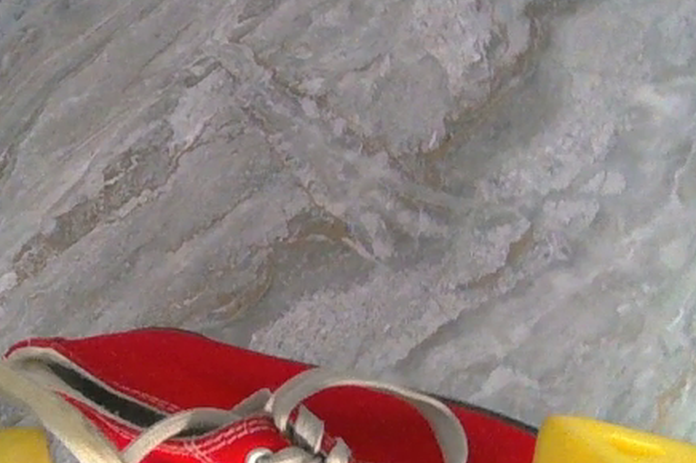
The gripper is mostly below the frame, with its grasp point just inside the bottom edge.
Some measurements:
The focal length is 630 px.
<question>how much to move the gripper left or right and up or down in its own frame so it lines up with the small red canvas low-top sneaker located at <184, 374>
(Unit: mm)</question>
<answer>It's 37 mm left and 76 mm down.</answer>
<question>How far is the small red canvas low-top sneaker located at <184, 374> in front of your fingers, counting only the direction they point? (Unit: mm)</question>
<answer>I'd say 113 mm.</answer>
